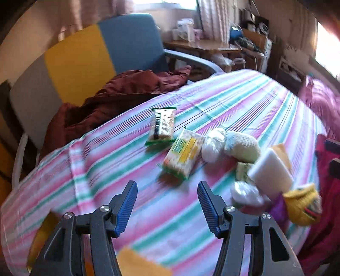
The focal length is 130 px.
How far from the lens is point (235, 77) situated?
17.02 inches

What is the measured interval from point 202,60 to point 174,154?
2.110ft

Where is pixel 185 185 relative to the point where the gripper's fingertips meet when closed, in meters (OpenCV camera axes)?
(0.031, 0.028, 0.083)

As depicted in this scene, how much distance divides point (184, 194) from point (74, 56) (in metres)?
0.86

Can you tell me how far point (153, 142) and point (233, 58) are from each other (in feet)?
4.08

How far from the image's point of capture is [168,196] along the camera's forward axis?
20.5 centimetres

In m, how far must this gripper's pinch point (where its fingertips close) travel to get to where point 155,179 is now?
0.10

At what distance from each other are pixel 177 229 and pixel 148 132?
20.9 centimetres

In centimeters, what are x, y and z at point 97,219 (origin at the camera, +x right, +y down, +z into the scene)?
(-4.2, 4.4, 6.3)

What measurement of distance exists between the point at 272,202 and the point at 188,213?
0.493 ft

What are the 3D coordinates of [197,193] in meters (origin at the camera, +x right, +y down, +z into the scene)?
(0.049, 0.074, 0.204)

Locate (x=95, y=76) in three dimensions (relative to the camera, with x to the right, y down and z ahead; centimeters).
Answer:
(-42.1, -42.6, 60.4)

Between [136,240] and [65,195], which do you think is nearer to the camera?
[136,240]

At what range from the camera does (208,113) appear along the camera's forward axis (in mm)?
312

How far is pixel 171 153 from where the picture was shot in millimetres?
232

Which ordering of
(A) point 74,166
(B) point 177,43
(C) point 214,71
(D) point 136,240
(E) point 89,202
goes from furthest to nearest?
1. (B) point 177,43
2. (C) point 214,71
3. (A) point 74,166
4. (E) point 89,202
5. (D) point 136,240

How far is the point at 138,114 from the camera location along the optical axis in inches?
12.95

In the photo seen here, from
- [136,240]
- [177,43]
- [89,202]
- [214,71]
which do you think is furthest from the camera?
[177,43]

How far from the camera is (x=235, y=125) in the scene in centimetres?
28.4

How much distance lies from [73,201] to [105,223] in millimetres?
220

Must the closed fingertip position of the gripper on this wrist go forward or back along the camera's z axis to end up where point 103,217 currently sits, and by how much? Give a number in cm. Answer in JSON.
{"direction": "back", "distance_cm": 6.4}

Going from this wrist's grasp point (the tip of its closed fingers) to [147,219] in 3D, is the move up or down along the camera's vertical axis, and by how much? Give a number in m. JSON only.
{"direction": "down", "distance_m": 0.079}

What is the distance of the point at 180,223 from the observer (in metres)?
0.18

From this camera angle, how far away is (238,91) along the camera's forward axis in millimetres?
370

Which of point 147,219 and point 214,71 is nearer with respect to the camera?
point 147,219

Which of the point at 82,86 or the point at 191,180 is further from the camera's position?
the point at 82,86

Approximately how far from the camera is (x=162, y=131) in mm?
264
